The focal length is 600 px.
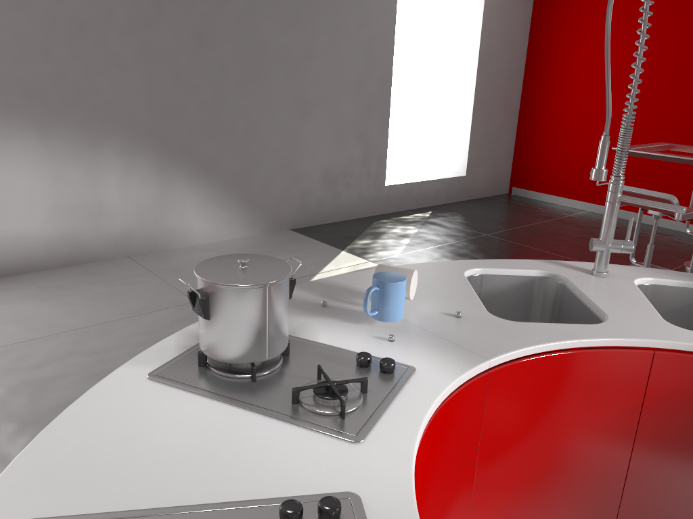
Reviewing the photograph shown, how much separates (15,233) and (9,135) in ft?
2.13

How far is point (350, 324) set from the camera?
144cm

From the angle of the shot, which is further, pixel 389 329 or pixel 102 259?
pixel 102 259

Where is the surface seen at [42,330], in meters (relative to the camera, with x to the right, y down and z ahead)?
(-1.68, 0.39, 3.31)

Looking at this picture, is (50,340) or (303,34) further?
(303,34)

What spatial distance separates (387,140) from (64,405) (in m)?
4.20

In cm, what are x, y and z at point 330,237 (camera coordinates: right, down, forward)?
(-14, -20, 533)

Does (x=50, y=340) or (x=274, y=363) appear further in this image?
(x=50, y=340)

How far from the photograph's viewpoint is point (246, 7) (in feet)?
15.3

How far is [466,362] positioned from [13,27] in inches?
147

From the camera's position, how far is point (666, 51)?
5.96 meters

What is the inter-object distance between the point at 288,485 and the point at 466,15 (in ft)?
21.7

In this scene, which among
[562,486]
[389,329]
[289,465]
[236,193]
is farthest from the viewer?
[236,193]

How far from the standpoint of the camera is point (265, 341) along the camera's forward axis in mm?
1144

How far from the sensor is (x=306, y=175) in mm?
5485

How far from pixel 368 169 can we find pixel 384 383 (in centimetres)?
493

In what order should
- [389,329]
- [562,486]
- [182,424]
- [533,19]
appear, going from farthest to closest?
[533,19], [562,486], [389,329], [182,424]

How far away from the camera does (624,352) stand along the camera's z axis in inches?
56.6

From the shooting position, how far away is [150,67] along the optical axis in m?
4.32

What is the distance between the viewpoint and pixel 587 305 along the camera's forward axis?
168 cm

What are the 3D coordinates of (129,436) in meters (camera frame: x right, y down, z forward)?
(-0.35, 0.29, 0.97)

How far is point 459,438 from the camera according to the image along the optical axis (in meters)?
1.28

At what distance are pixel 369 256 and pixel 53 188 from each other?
2361mm
